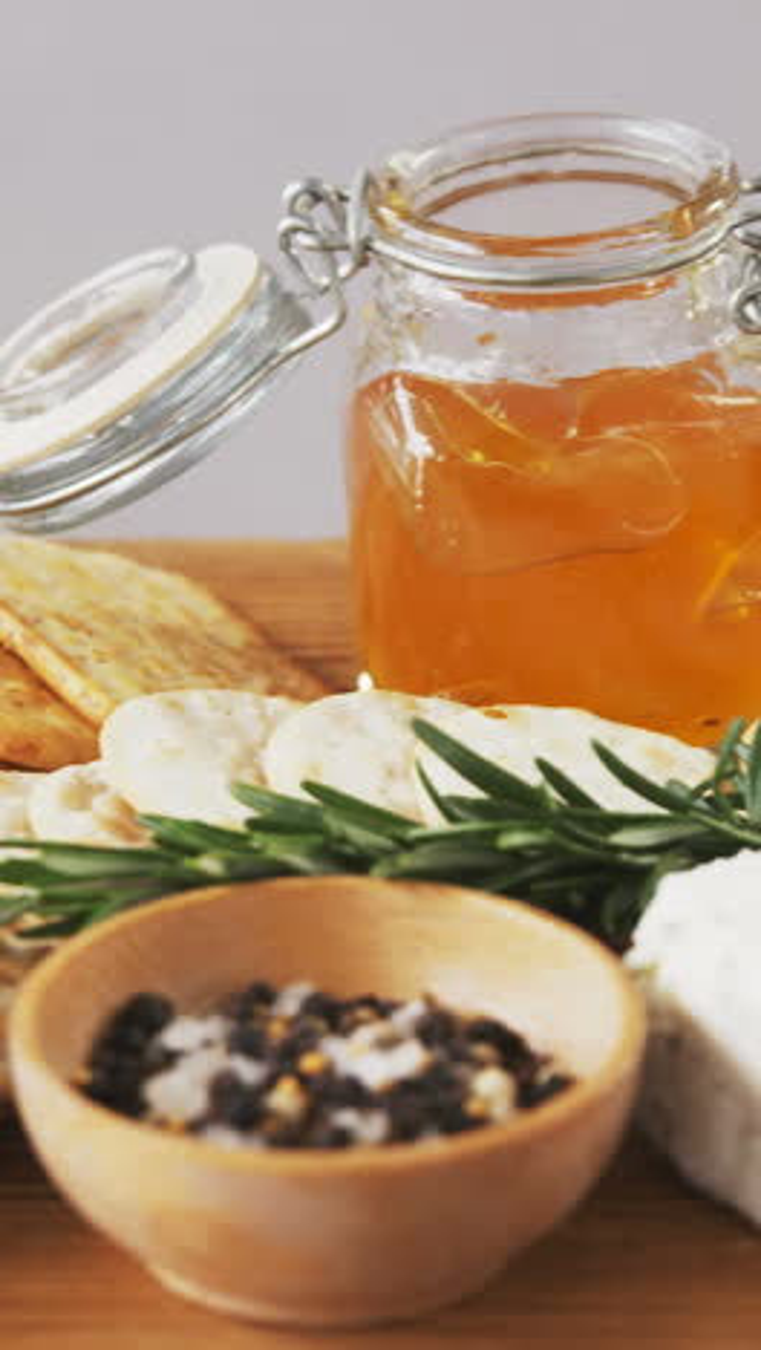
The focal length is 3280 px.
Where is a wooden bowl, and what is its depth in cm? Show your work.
Position in the image: (324, 1195)
Edge pixels: (24, 1114), (635, 1080)
Apparent size = √((635 - 24)² + (1114 - 1080)²) = 612 px
True size ≈ 7.9 cm
Distance from the camera = focal length · true size / apparent size = 3280 · 7.9 / 612 = 42.3 cm
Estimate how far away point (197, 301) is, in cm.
56.3
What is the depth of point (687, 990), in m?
0.450
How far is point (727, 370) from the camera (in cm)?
56.1
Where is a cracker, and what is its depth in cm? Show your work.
Position in the image: (191, 751)
Edge pixels: (105, 771), (301, 705)
Apparent size = √((301 - 105)² + (771 - 705)²) = 207 px
True size ≈ 3.3 cm
Distance from the camera = focal length · true size / apparent size = 3280 · 3.3 / 207 = 52.3 cm
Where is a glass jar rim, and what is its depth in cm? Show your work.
Position in the image: (554, 160)
Edge pixels: (370, 209), (742, 186)
Apparent size = √((742 - 370)² + (209 - 186)²) = 373 px
True size ≈ 6.3 cm
Distance from the camera = focal length · true size / apparent size = 3280 · 6.3 / 373 = 55.4 cm
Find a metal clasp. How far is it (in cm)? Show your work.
Position in the image: (324, 246)
Edge pixels: (318, 341), (327, 183)
Apparent size = √((327 - 318)² + (341 - 183)²) = 158 px
True size ≈ 2.7 cm
Distance from the camera = focal length · true size / apparent size = 3280 · 2.7 / 158 = 56.1 cm
